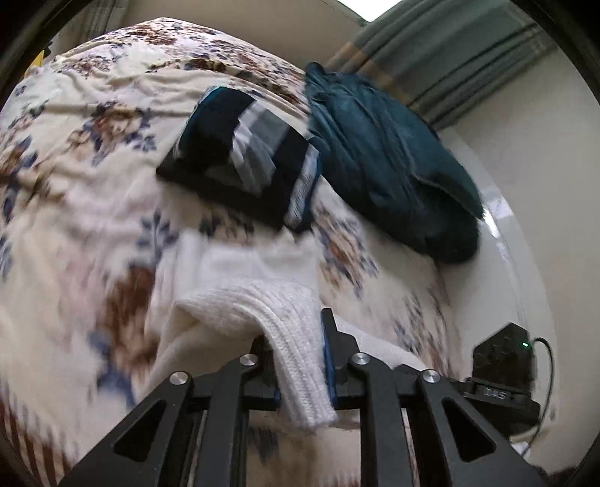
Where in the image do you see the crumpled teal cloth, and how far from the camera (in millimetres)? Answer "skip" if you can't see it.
[382, 161], 513 millimetres
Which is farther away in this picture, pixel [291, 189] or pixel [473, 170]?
pixel [473, 170]
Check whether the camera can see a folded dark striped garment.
Yes
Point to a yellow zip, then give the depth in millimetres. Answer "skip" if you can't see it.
skip
